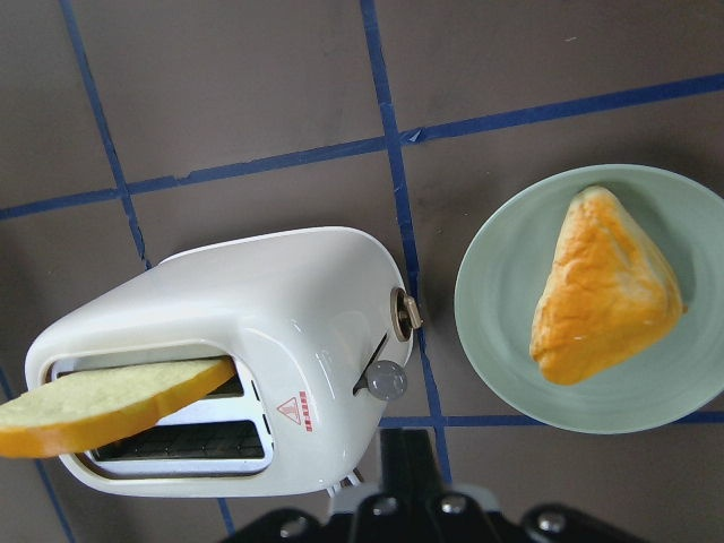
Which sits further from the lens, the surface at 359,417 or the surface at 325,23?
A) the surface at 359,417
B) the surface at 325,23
B
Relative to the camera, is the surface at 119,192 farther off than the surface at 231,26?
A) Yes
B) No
A
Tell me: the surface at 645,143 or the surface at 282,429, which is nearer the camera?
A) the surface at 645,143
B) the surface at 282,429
B
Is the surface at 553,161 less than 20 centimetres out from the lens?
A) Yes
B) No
B
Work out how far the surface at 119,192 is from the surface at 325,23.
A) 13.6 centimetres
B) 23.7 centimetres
B
